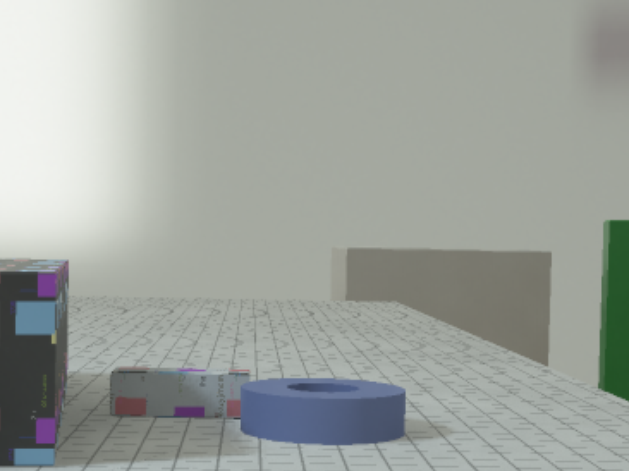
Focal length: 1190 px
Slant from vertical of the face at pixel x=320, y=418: 0 deg
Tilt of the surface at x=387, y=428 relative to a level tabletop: 90 deg
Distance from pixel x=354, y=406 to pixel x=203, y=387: 0.090 metres
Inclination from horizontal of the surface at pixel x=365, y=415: 90 deg
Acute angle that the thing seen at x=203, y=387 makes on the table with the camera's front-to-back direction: 87 deg
